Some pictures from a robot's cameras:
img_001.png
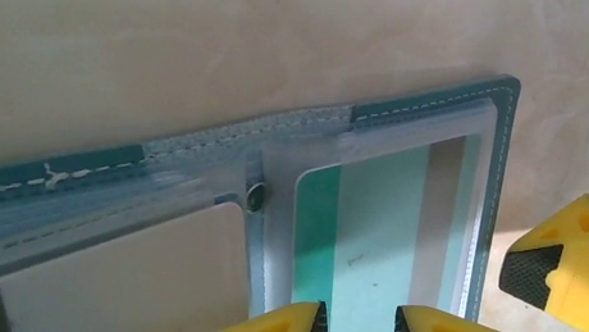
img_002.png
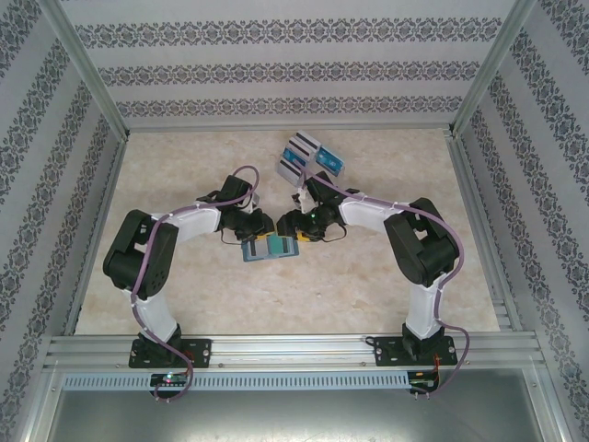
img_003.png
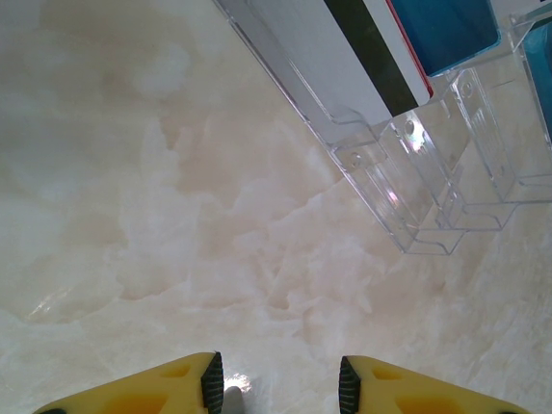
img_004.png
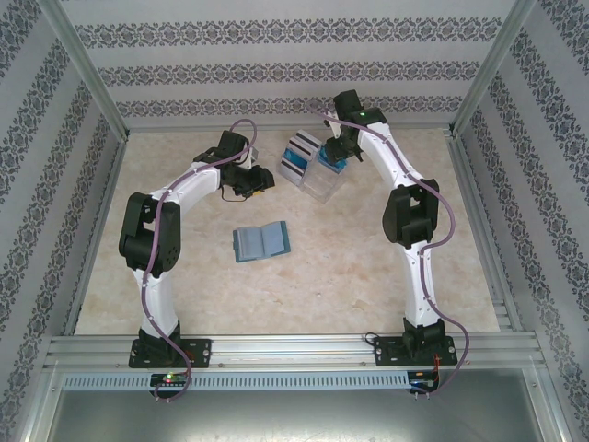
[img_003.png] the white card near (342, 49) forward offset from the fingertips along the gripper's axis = 0.109 meters.
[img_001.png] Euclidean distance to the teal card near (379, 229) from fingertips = 0.024 meters.
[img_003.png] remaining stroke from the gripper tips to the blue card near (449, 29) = 0.103 meters.
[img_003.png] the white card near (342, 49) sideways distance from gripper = Right: 0.025 meters.
